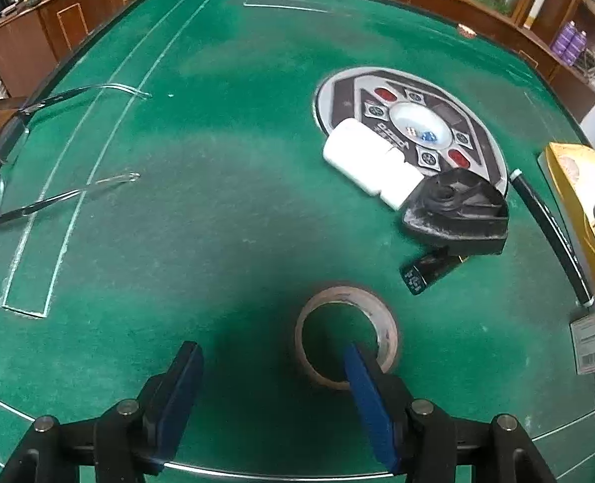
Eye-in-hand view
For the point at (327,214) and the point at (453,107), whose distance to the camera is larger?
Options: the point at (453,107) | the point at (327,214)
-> the point at (453,107)
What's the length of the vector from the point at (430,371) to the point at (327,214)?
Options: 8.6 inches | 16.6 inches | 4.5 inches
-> 4.5 inches
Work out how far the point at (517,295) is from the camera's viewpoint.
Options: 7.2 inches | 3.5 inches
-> 7.2 inches
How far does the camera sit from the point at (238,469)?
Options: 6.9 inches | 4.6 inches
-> 4.6 inches
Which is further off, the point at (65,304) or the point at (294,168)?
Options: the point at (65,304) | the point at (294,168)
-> the point at (294,168)
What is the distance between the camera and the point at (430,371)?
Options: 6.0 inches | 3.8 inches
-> 6.0 inches
